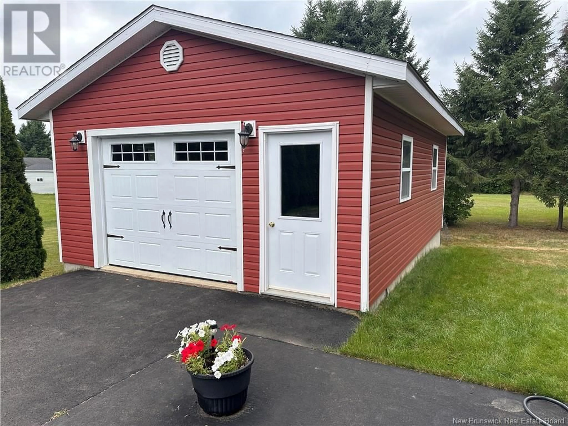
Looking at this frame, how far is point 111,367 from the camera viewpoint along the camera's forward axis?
3.07 meters

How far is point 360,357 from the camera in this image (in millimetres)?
3242

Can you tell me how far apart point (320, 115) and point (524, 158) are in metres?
10.6

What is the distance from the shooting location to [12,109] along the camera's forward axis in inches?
234

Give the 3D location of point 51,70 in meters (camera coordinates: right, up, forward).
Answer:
(-3.75, 2.29, 6.02)

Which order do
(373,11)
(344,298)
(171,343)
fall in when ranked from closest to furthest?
(171,343)
(344,298)
(373,11)

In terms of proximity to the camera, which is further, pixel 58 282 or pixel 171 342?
pixel 58 282

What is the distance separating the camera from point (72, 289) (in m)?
5.16

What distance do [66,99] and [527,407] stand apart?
6.79m

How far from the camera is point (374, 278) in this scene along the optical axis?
173 inches

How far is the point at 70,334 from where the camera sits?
147 inches

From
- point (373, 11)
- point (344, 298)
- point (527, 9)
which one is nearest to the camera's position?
point (344, 298)

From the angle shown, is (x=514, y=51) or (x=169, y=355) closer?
(x=169, y=355)

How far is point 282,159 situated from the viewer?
176 inches

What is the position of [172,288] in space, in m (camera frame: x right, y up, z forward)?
(-1.52, -1.03, 5.10)

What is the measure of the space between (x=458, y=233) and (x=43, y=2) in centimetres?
1153

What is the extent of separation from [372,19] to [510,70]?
25.9ft

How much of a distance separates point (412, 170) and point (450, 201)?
749 centimetres

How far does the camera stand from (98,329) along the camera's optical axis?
3.84 meters

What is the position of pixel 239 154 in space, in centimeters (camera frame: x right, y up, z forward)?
(-55, 73, 465)

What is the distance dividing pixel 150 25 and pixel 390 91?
3.12 meters

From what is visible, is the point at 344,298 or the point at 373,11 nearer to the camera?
the point at 344,298

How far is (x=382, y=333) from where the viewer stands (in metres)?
3.69
